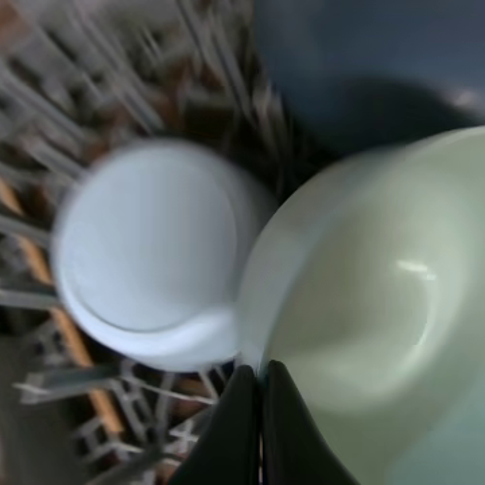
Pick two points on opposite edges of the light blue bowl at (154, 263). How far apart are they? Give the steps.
Actual size ~ 10.0 cm
Opposite edges: (126, 356), (185, 141)
Size in pixels = sqrt((185 - 126)**2 + (356 - 141)**2) = 223 px
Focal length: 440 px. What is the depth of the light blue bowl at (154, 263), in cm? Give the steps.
Depth = focal length * actual size / size in pixels = 440 * 10.0 / 223 = 19.7 cm
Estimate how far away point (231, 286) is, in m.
0.183
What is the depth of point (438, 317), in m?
0.152
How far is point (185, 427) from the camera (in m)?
0.254
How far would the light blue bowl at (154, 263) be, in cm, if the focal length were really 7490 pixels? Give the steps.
Depth = focal length * actual size / size in pixels = 7490 * 10.0 / 223 = 335.9 cm
